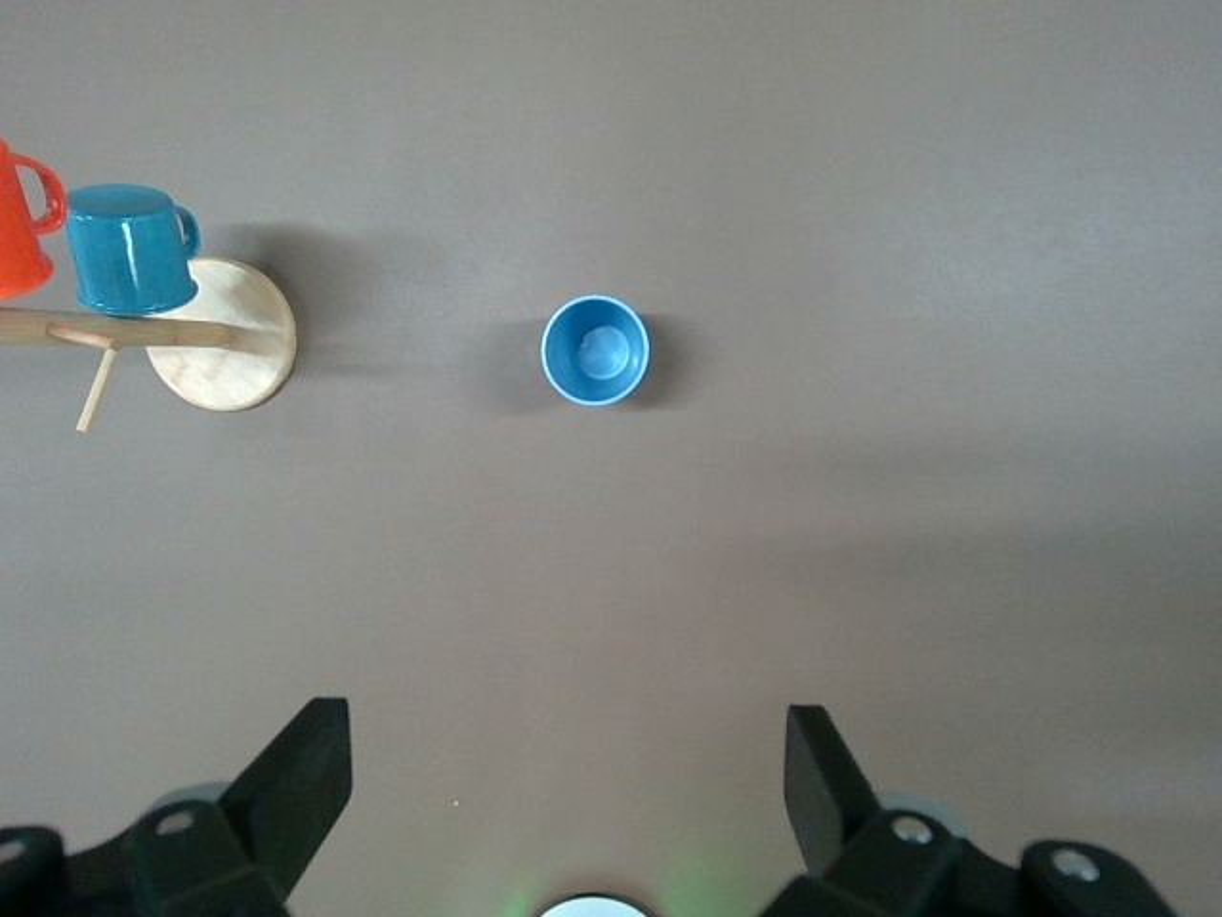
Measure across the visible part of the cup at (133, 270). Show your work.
Real size ≈ 8.8 cm
Opposite edges: (133, 186), (133, 316)
Size in the image = 316 − 186 = 130 px
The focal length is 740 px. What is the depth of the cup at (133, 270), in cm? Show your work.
Depth = focal length × real size ÷ size in the image = 740 × 8.8 ÷ 130 = 50.1 cm
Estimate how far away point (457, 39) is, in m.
0.602
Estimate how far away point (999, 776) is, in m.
0.691
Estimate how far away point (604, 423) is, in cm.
64.8
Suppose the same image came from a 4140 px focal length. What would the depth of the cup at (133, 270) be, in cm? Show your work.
Depth = focal length × real size ÷ size in the image = 4140 × 8.8 ÷ 130 = 280.2 cm
